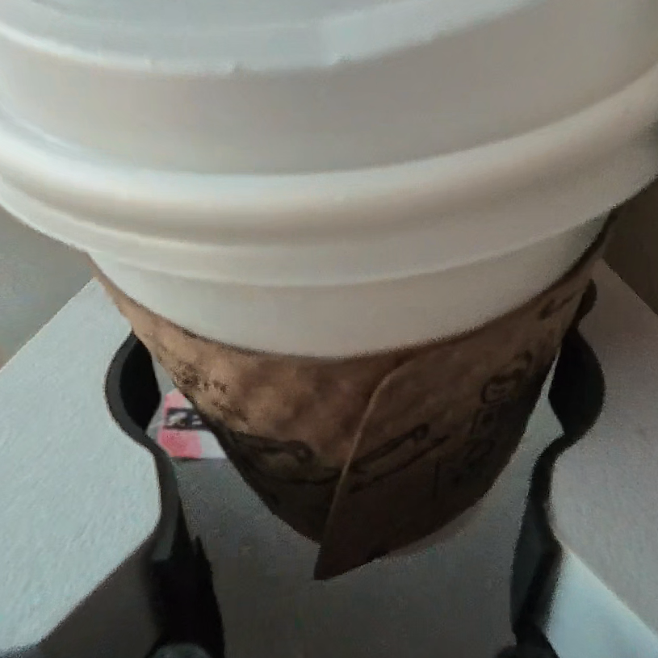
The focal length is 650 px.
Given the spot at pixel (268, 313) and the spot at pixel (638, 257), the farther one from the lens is the spot at pixel (638, 257).
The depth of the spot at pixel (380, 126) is 5 centimetres.
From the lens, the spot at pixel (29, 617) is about 7 centimetres away.
